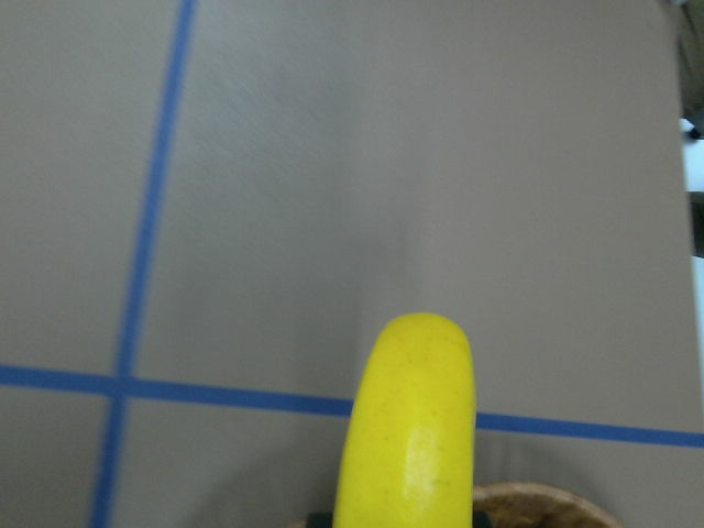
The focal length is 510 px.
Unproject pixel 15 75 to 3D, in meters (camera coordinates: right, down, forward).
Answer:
(-0.194, -0.108, 0.291)

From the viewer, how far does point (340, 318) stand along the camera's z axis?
31.5 cm

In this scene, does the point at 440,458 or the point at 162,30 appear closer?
the point at 440,458

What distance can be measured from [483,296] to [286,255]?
13.6 cm

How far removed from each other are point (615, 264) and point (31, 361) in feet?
1.266

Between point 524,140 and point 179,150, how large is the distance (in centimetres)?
24.5

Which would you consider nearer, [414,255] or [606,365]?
[414,255]

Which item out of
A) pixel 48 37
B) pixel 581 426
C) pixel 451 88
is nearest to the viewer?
pixel 48 37

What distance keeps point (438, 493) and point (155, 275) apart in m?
0.215

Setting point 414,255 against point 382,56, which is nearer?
point 414,255

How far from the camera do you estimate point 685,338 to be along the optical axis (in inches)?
15.08

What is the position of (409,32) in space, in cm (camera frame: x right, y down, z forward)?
(4.2, -16.8, 37.0)

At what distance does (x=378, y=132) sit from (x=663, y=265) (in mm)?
244

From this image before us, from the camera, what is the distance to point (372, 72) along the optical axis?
35.5 centimetres

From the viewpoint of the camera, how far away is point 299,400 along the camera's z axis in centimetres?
29.9

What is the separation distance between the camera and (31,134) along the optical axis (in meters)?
0.287

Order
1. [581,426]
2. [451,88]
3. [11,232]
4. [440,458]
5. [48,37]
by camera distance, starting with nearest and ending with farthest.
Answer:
[440,458] < [11,232] < [48,37] < [581,426] < [451,88]

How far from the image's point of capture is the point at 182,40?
1.058 feet

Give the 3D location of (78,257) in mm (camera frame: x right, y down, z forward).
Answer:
(-152, -2, 282)

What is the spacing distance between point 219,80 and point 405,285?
0.581 feet

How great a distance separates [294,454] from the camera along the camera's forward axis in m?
0.291

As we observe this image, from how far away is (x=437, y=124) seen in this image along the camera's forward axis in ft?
1.185

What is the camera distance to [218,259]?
0.302 m
